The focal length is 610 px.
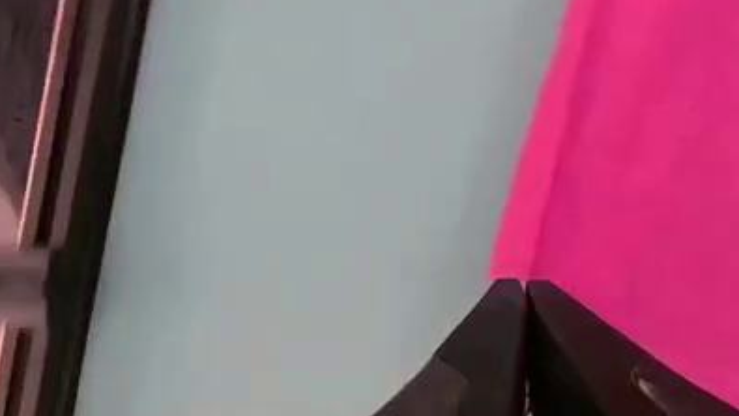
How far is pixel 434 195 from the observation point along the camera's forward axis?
0.631 feet

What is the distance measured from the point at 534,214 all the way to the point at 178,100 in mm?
135

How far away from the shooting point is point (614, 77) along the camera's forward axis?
163 mm

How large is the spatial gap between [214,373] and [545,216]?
12.7 centimetres

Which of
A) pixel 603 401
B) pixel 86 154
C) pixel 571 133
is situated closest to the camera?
pixel 603 401

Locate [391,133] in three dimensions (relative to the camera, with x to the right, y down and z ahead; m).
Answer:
(0.008, -0.024, 0.199)

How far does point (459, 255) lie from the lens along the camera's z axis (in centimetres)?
18.9

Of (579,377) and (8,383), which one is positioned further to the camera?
(8,383)

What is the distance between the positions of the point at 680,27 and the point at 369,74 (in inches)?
3.82

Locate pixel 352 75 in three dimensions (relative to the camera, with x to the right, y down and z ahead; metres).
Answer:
(-0.005, -0.044, 0.204)

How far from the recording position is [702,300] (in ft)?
0.496

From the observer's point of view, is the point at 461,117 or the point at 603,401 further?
the point at 461,117

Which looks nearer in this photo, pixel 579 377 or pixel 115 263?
pixel 579 377

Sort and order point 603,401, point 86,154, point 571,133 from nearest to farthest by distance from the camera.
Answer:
1. point 603,401
2. point 571,133
3. point 86,154

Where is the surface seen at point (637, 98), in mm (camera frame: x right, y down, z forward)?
(75, -31, 160)

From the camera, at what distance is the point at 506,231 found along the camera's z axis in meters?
0.179

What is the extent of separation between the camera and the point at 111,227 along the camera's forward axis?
0.238m

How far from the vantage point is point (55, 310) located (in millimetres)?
234

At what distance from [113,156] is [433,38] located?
127mm

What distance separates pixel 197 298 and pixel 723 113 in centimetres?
17.9

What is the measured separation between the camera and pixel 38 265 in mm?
234

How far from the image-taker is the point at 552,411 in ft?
0.264

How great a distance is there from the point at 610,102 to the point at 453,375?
0.121 meters
